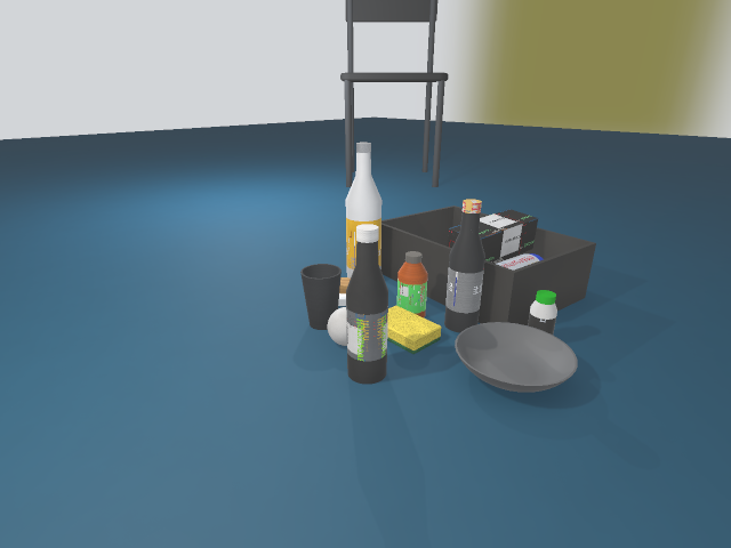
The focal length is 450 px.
the cup @ 321,292 camera range	770 millimeters
the surface at 416,336 camera range	733 millimeters
the bottle @ 367,312 camera range	614 millimeters
the surface at 408,272 camera range	811 millimeters
